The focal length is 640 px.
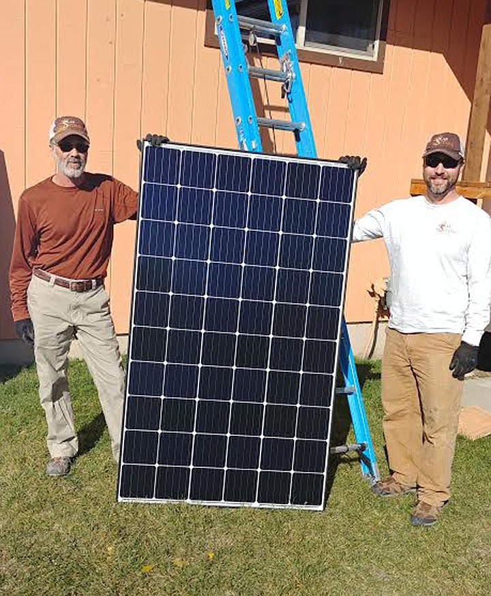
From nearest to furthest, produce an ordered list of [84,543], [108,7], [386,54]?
[84,543], [108,7], [386,54]

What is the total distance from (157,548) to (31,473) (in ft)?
3.99

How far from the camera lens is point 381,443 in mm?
5238

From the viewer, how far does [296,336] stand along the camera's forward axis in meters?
3.91

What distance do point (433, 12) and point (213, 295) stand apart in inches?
197

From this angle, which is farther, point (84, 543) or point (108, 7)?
point (108, 7)

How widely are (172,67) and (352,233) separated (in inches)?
122

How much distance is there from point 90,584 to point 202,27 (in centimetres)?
497

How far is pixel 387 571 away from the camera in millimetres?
3645

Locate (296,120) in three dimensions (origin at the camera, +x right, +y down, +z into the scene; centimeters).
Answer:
(38, -133, 479)

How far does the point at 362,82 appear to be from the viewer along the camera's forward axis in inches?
270

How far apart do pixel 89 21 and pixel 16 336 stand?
120 inches

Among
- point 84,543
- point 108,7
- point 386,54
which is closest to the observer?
point 84,543

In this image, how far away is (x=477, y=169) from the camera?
619cm

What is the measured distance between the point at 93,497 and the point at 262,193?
222 centimetres

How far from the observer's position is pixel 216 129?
6.41 m

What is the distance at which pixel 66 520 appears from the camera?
12.7ft

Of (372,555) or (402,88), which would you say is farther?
(402,88)

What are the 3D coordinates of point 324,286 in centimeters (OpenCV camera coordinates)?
(48, -7, 391)

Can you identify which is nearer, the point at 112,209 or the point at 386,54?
the point at 112,209

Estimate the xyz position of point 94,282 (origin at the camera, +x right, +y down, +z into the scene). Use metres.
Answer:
(-0.97, -0.10, 4.11)

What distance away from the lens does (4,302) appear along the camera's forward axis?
6.15 meters

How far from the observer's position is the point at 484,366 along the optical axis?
7594mm
